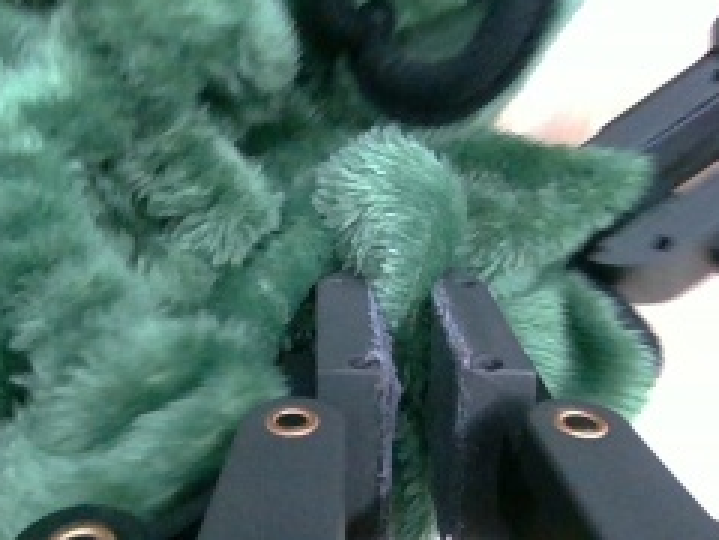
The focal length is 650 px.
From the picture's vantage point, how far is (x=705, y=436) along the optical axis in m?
0.12

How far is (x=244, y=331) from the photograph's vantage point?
8.2 cm

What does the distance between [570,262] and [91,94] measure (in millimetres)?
80

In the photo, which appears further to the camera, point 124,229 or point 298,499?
point 124,229

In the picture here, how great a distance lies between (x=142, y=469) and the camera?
72 mm

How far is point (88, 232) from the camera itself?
79 millimetres

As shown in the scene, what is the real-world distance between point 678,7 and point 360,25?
0.15 metres

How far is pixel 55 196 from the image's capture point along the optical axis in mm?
74

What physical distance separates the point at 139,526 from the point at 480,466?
0.127ft

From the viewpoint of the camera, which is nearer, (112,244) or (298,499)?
(298,499)

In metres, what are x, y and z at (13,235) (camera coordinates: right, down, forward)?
(-0.040, -0.004, 0.073)

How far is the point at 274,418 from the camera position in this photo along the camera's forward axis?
69mm

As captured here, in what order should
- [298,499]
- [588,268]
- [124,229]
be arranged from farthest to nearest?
[588,268] → [124,229] → [298,499]

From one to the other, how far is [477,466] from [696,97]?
0.282ft

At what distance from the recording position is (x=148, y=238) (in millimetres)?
82

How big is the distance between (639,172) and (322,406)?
0.256 ft

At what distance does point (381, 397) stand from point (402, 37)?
6.4 cm

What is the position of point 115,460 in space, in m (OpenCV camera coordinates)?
(-0.028, 0.022, 0.072)

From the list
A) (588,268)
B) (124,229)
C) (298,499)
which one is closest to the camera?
(298,499)

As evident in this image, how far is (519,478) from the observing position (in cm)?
7.3

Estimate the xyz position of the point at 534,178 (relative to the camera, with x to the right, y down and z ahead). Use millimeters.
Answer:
(29, -15, 109)

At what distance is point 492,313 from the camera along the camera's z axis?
84mm

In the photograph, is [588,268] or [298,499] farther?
[588,268]
